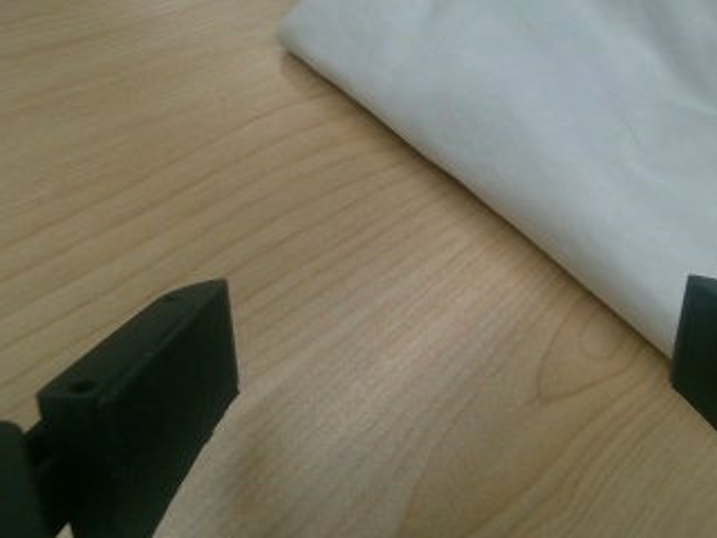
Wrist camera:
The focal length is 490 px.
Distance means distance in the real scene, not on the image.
Prompt: Let me check the distance from point [386, 321] to point [637, 355].
Response: 7.2 centimetres

Prompt: Compared with point [637, 355], is point [671, 72] closer to the camera? Answer yes or no.
Response: no

Prompt: distance from camera to point [386, 321]?
Response: 13.6 centimetres

Prompt: What margin of depth does point [68, 353] have over point [200, 373]?
Response: 4.7 centimetres

Prompt: i need the depth for point [319, 211]
Response: 15.6 centimetres

Prompt: Point [317, 90] is how far from the camera?
Response: 18.6 centimetres

